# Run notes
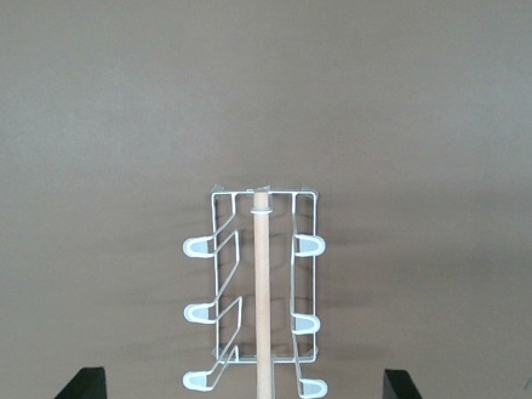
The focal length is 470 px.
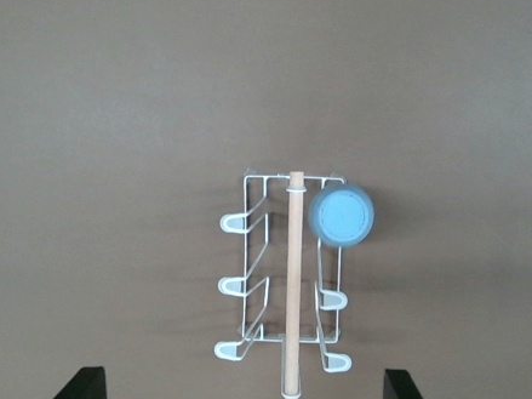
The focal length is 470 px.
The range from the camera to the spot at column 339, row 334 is 65.2 cm.
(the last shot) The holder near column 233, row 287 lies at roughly 49.5 cm from the camera.
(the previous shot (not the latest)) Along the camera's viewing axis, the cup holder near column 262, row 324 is 44.3 cm out.
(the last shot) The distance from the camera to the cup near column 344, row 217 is 47.3 cm.
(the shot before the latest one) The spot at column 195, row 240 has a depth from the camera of 45.7 cm.
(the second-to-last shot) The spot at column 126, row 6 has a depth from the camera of 59.1 cm.
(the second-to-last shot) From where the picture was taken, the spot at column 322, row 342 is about 62.8 cm away.
